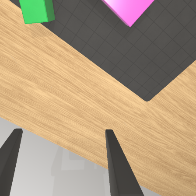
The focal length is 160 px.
Does the block @ <36, 9> lie closer than 100 mm to the tips of the claw?
A) No B) Yes
Answer: A
